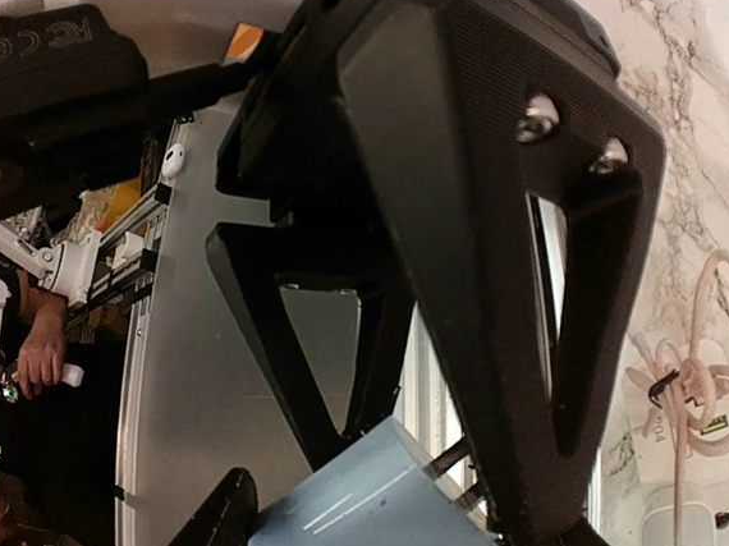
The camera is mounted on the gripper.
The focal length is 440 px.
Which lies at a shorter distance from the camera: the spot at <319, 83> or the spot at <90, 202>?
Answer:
spot at <319, 83>
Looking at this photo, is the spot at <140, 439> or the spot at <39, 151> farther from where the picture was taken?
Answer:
spot at <140, 439>
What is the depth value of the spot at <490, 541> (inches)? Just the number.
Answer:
2.5
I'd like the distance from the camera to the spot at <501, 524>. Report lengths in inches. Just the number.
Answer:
2.3
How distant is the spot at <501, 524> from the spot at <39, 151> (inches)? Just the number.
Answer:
3.9
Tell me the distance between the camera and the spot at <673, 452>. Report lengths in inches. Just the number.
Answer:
5.6
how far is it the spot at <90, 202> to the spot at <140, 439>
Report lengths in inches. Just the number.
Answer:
33.8
